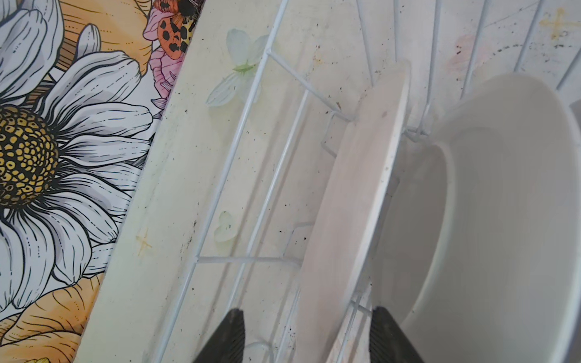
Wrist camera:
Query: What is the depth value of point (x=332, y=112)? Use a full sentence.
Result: Seen from the camera, point (x=332, y=112) lies at a depth of 286 millimetres.
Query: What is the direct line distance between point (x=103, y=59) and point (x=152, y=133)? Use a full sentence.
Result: Taking depth into account, point (x=103, y=59) and point (x=152, y=133) are 112 millimetres apart.
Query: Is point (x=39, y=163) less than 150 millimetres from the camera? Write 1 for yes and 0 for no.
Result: 0
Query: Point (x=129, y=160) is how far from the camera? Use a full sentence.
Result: Along the camera's viewing axis, point (x=129, y=160) is 422 millimetres out.
